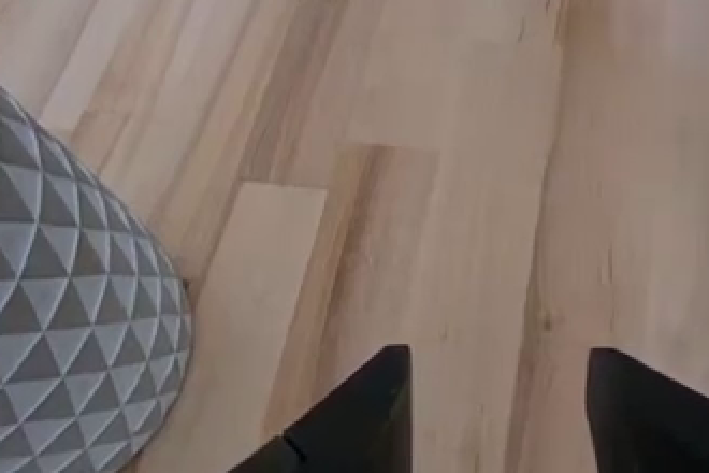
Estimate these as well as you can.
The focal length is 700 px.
the white patterned plant pot at (5, 396) lateral offset from jaws: Left: 13 cm
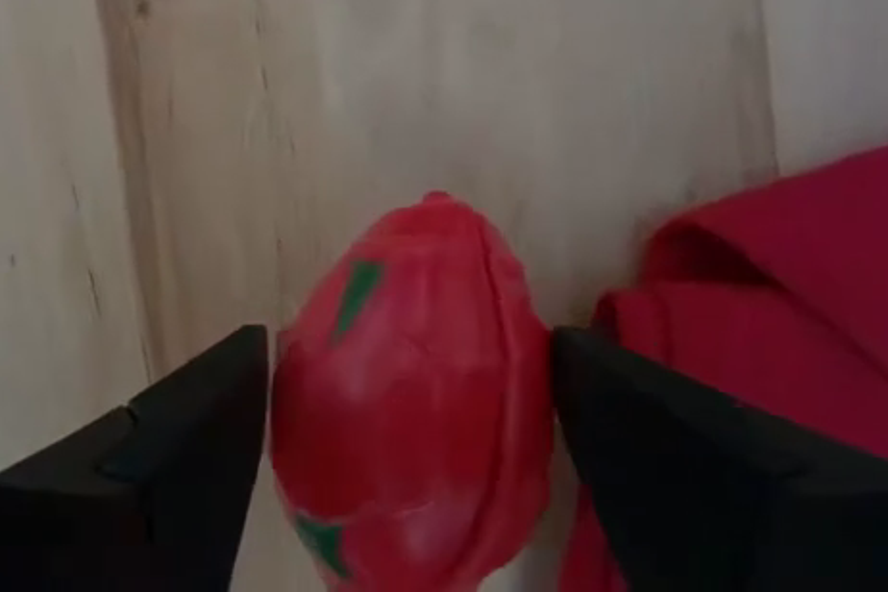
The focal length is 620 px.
the red cloth at (796, 300) lateral offset from jaws: Right: 7 cm
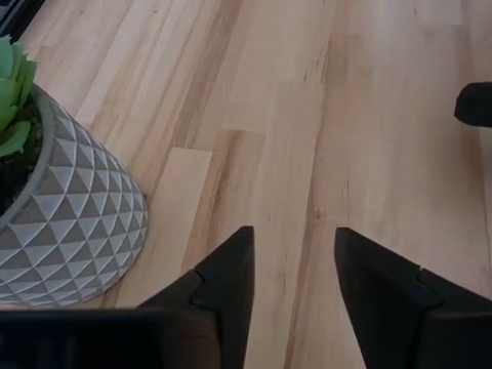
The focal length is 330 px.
the white patterned plant pot at (58, 249) lateral offset from jaws: Left: 13 cm
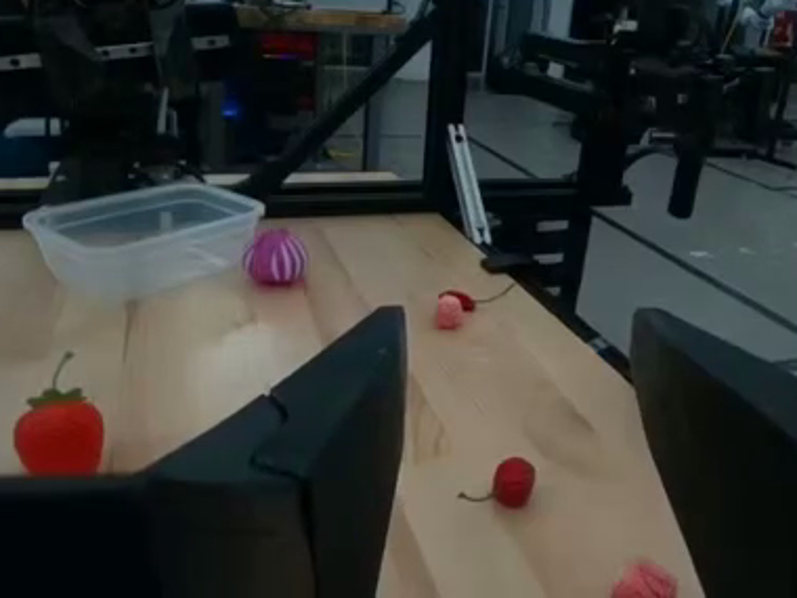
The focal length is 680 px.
the strawberry at (61, 429) lateral offset from jaws: Left: 21 cm
